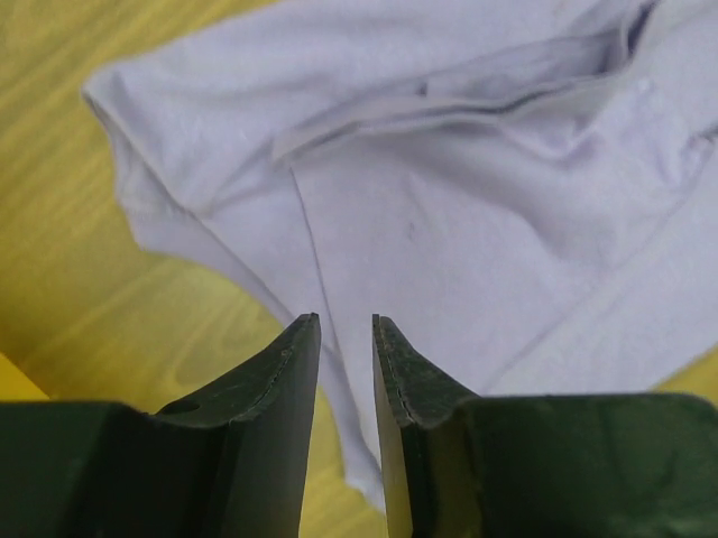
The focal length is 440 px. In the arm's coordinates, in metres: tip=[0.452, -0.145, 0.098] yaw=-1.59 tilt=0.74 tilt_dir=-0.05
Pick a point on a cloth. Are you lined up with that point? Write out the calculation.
Cloth: pixel (482, 173)
Going straight down, the gripper lands at: (347, 283)
Offset right in the picture ≈ 0.067 m
Offset up in the picture ≈ 0.055 m
Picture right, in the arm's axes = (cos(yaw), sin(yaw)) = (cos(-1.59), sin(-1.59)) = (-0.019, -1.000)
Picture up, in the arm's axes = (-sin(yaw), cos(yaw)) = (1.000, -0.019)
Move = offset right × picture right + offset up × picture up = 0.067 × (-0.019, -1.000) + 0.055 × (1.000, -0.019) = (0.054, -0.068) m
New position = tip + move = (0.452, -0.145) + (0.054, -0.068) = (0.506, -0.213) m
Distance to move = √(0.054² + (-0.068)²) = 0.087 m
Lined up (within 0.02 m)? 0.087 ≥ 0.02, so no
